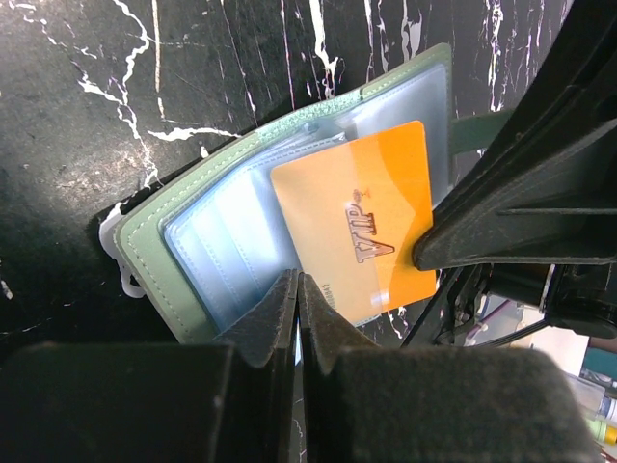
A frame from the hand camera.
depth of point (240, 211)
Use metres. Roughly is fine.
approx. 0.12 metres

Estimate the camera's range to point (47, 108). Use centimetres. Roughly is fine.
approx. 8 centimetres

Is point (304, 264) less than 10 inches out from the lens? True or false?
true

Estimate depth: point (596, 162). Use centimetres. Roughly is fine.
approx. 14 centimetres

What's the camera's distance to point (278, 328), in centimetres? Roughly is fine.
approx. 9 centimetres

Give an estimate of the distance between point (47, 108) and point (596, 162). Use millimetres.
approx. 174 millimetres

